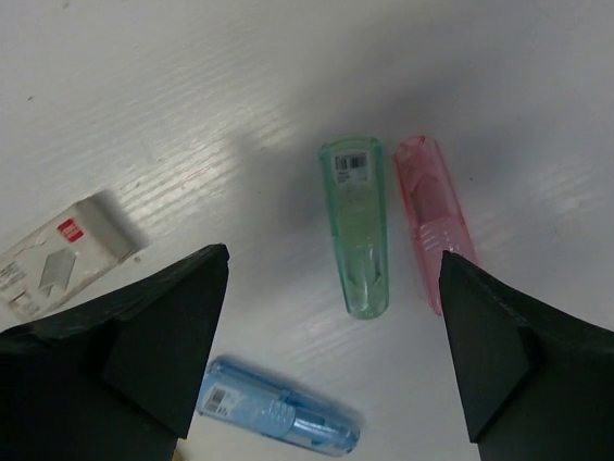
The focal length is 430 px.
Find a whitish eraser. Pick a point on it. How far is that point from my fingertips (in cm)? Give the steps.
Where the fingertips would meet: pixel (330, 259), depth ~ 14.9 cm
Whitish eraser: pixel (80, 245), depth ~ 17.4 cm
Ahead = object depth - fingertip depth = 17.4 - 14.9 = 2.5 cm
Right of the fingertips ~ -10.4 cm
Down from the fingertips ~ -0.3 cm
Total distance = sqrt(ahead**2 + right**2 + down**2) = sqrt(2.5**2 + (-10.4)**2 + (-0.3)**2) = 10.7 cm
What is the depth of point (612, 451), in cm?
5.5
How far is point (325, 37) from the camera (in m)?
0.178
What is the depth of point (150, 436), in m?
0.095
